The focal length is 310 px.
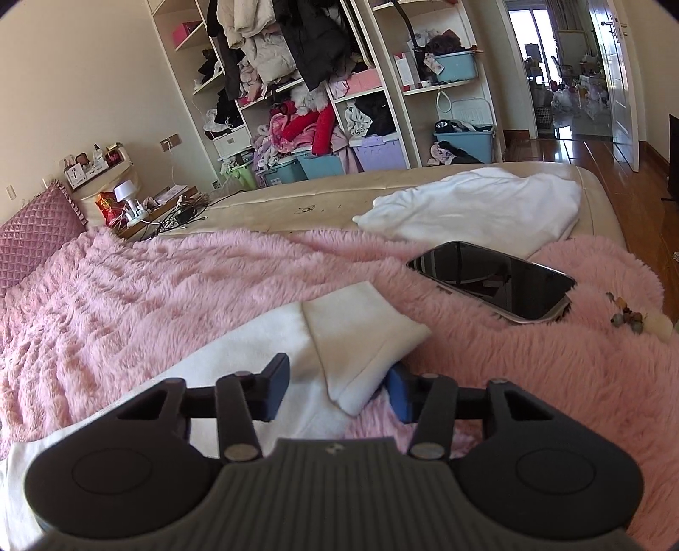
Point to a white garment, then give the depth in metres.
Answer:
[475, 208], 0.376 metres

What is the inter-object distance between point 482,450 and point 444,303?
0.449 ft

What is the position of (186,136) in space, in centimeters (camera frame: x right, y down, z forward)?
(-117.9, -118.9, 214.2)

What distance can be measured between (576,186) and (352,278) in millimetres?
294

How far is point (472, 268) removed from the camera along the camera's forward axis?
0.245m

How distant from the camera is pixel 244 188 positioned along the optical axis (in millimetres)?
2298

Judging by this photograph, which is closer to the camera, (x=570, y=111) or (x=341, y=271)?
(x=341, y=271)

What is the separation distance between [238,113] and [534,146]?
2.294 m

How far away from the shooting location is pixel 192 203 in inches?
45.44

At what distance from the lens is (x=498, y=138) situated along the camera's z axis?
154.2cm

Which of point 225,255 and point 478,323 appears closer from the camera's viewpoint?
point 478,323

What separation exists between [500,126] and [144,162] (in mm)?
2474

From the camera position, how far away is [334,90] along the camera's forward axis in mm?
1503

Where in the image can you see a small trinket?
(627, 316)

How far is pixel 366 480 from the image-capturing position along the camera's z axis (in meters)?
0.048

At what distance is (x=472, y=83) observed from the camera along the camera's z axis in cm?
141.4

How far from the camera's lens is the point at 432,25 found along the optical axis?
50.31 inches

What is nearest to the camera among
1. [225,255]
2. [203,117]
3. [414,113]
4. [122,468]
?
[122,468]

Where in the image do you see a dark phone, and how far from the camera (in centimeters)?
(492, 279), 22.2 centimeters

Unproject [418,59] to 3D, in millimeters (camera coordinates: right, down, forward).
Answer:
(434, -1173, 1299)

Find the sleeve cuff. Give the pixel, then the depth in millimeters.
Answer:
[361,334], 170 millimeters
